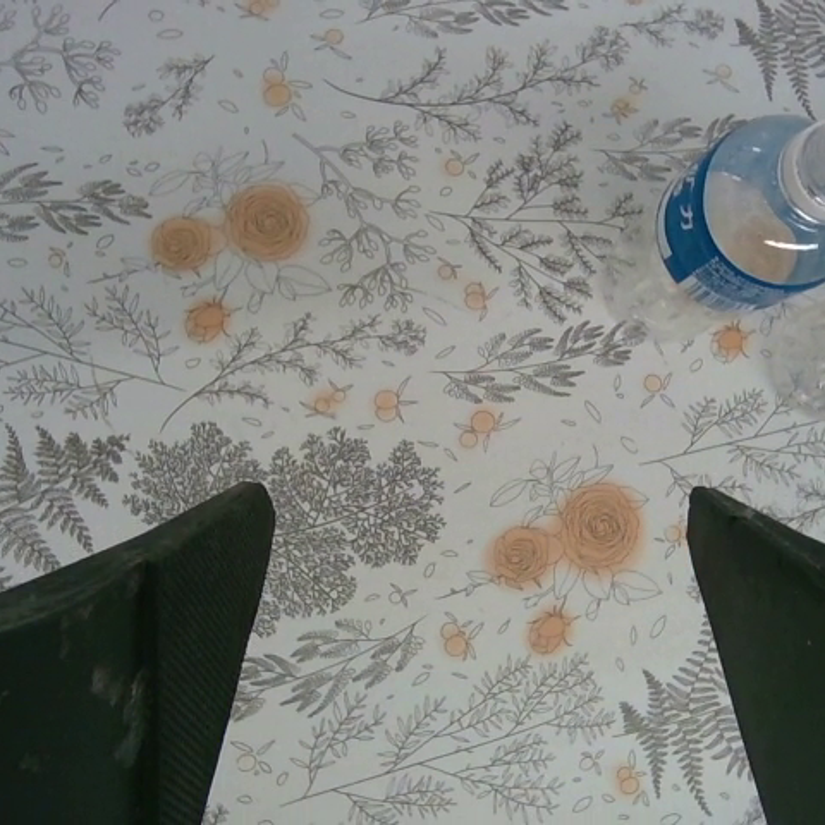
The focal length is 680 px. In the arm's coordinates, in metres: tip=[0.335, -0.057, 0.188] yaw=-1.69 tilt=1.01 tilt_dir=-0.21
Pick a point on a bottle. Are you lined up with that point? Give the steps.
Bottle: pixel (762, 222)
Where the gripper would land, going straight down: (431, 502)
Error right in the image ≈ 0.104 m
Error up in the image ≈ 0.093 m
Image right, in the arm's axes = (cos(yaw), sin(yaw)) = (cos(-1.69), sin(-1.69)) = (-0.119, -0.993)
Image up, in the arm's axes = (-sin(yaw), cos(yaw)) = (0.993, -0.119)
Move = error right * image right + error up * image up = 0.104 * (-0.119, -0.993) + 0.093 * (0.993, -0.119) = (0.080, -0.114) m
New position = tip + move = (0.335, -0.057) + (0.080, -0.114) = (0.415, -0.171) m
Length of the move = sqrt(0.080^2 + (-0.114)^2) = 0.139 m
Lined up (within 0.02 m)? 0.139 >= 0.02, so no
